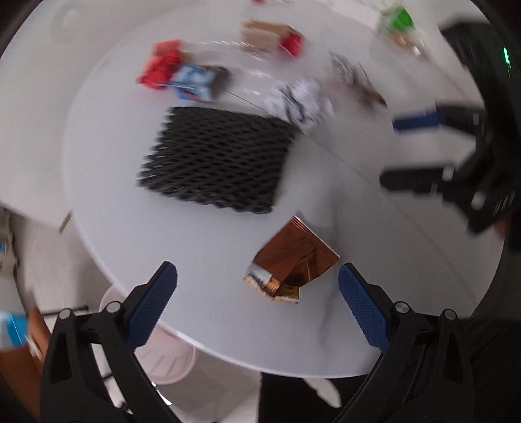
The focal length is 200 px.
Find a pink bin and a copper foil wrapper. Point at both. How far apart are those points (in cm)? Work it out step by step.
Pink bin: at (162, 358), depth ≈ 38.9 cm
Copper foil wrapper: at (291, 260), depth ≈ 14.1 cm
Difference in the image plane ≈ 45.7 cm
Depth difference = 38.9 - 14.1 = 24.8 cm
Straight-line distance = sqrt(difference in the image plane^2 + depth difference^2) = sqrt(45.7^2 + 24.8^2) = 52.0 cm
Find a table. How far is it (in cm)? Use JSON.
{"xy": [202, 240], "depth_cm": 15.7}
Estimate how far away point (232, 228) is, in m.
0.161
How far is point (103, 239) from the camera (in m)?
0.153
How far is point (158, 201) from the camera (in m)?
0.166
